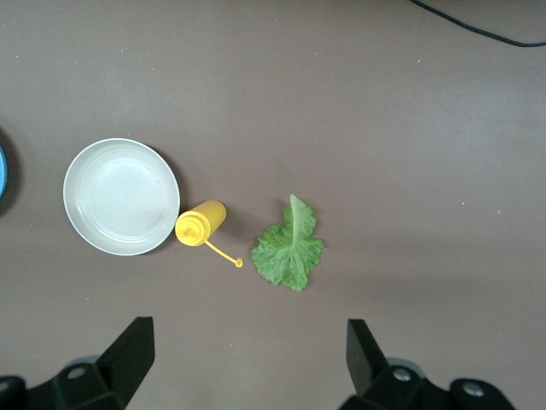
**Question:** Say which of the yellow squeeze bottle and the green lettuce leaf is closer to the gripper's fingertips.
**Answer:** The yellow squeeze bottle.

